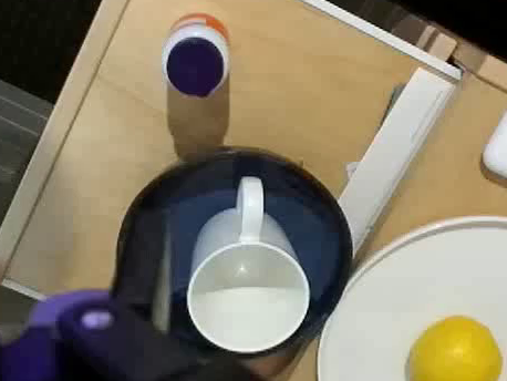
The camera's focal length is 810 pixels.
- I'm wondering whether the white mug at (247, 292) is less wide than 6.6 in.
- Yes
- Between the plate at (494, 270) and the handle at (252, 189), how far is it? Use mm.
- 218 mm
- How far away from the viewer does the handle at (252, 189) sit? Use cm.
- 63 cm
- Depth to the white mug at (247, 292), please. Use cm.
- 64 cm
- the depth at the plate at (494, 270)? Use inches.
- 27 in
